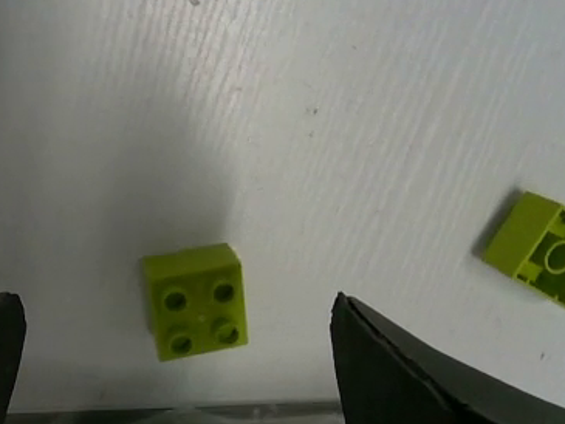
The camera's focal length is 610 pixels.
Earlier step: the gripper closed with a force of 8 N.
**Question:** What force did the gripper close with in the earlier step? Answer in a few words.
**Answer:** 8 N

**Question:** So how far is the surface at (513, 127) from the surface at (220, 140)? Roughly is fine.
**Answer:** 11 cm

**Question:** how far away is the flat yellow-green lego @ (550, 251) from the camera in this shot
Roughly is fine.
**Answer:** 24 cm

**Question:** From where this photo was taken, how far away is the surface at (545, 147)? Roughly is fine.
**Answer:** 25 cm

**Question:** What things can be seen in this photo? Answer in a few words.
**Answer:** Two green toy bricks, dark gripper fingers, a pale surface

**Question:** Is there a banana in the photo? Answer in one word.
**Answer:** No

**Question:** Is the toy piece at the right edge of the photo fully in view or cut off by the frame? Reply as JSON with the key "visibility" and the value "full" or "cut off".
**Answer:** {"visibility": "cut off"}

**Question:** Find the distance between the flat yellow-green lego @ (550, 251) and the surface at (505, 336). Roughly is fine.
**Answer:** 5 cm

